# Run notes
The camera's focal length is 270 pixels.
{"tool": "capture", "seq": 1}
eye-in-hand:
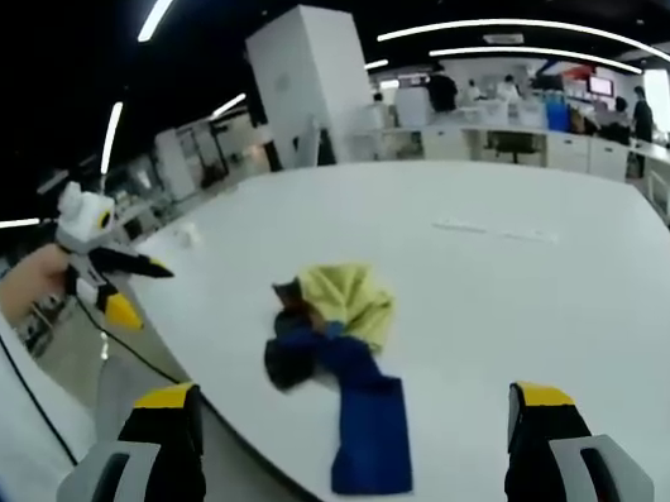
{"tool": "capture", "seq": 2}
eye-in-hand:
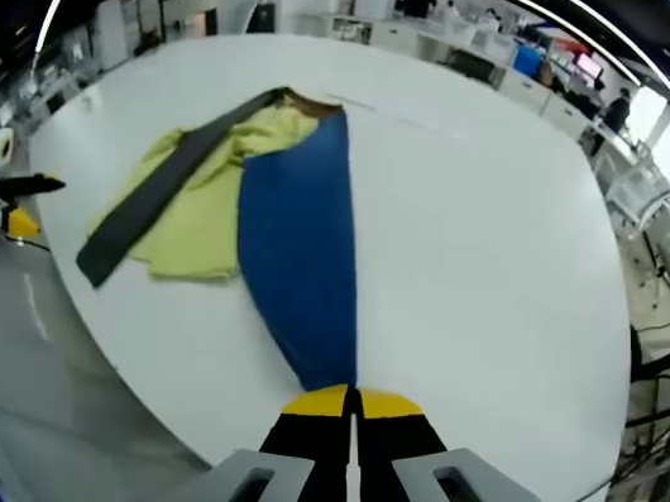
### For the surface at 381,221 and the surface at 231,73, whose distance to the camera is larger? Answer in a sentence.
The surface at 231,73 is farther.

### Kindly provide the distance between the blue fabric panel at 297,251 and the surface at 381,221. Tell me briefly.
0.109 meters or so.

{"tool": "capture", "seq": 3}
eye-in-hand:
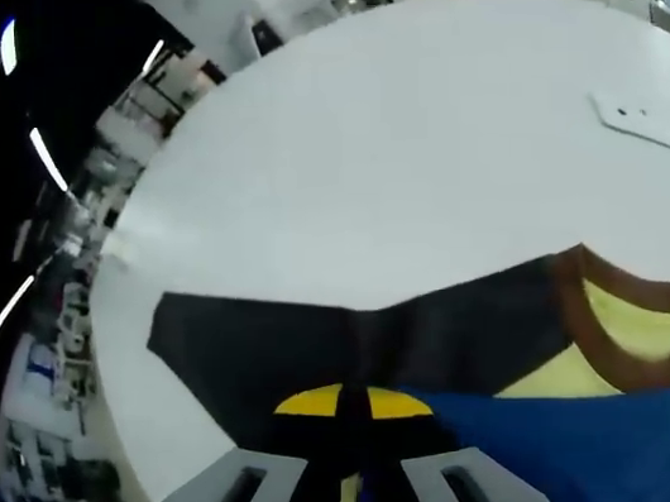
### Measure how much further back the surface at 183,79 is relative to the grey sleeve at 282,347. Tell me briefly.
5.143 meters farther.

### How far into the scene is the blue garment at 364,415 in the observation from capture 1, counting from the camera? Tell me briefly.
About 0.266 meters from the camera.

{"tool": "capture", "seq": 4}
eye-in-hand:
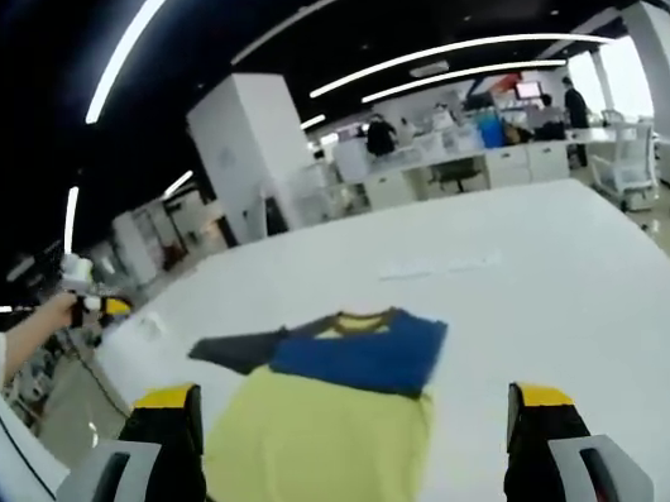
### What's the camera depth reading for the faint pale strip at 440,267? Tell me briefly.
Approximately 0.585 meters.

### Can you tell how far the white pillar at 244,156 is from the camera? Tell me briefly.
Roughly 2.954 meters.

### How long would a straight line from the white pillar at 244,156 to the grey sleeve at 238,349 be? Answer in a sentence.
The distance is about 2.870 meters.

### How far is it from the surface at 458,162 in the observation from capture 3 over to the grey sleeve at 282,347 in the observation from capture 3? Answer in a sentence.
They're about 0.185 meters apart.

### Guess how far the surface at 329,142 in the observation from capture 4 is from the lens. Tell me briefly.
7.572 meters.

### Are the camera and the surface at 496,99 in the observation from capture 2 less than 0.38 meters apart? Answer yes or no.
No

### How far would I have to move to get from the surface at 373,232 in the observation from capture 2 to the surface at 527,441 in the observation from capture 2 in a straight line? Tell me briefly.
~0.284 meters

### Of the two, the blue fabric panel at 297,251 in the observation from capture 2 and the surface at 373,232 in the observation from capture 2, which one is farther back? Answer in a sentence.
The surface at 373,232 in the observation from capture 2 sits farther back.

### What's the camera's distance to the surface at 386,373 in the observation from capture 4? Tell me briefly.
About 0.361 meters.

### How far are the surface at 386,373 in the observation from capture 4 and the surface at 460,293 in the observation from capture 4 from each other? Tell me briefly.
0.221 meters or so.

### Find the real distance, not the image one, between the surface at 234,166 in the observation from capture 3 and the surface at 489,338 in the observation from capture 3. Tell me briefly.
Roughly 0.388 meters.

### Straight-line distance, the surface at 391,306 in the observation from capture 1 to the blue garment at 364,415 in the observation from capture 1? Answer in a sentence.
That's roughly 0.178 meters.

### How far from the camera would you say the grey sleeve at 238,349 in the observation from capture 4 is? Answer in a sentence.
Its depth is about 0.580 meters.

